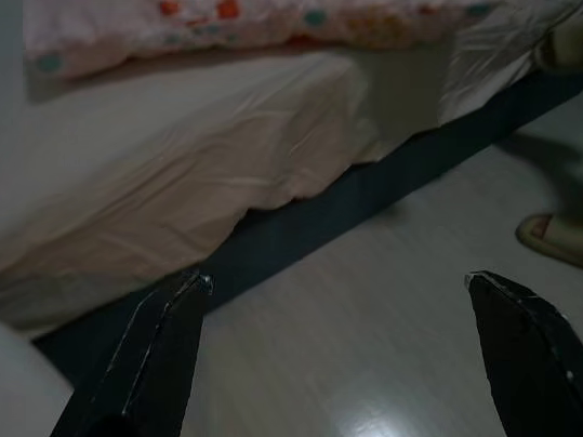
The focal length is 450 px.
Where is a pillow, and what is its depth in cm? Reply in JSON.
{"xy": [84, 26], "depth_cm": 58.2}
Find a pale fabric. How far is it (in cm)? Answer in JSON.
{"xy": [100, 185], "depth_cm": 56.3}
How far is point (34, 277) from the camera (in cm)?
57.0
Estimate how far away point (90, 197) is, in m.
0.561
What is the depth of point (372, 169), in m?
0.895
